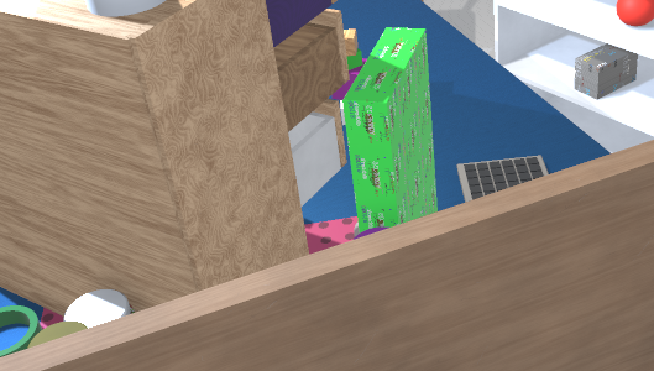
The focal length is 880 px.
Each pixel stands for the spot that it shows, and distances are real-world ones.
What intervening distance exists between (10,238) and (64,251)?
0.376 feet

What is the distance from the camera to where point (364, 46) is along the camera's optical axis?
68.82 inches

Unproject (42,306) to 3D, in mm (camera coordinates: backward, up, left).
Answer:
(-1223, -166, 392)

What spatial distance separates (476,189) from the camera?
4.240ft

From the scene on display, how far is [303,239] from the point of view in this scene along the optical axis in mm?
1113

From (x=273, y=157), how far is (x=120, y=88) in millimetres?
232

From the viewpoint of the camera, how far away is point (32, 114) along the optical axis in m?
0.954

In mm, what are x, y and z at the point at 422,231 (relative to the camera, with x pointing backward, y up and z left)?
(-511, -27, -55)

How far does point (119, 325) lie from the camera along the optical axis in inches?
18.83

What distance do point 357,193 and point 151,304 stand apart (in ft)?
0.910

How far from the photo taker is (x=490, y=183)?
130.3cm

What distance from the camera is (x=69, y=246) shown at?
107.8cm

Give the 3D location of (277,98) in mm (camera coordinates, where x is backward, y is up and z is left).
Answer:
(-993, 98, 56)

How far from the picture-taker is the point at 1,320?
47.08 inches

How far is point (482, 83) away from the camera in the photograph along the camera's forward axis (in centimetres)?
157.4
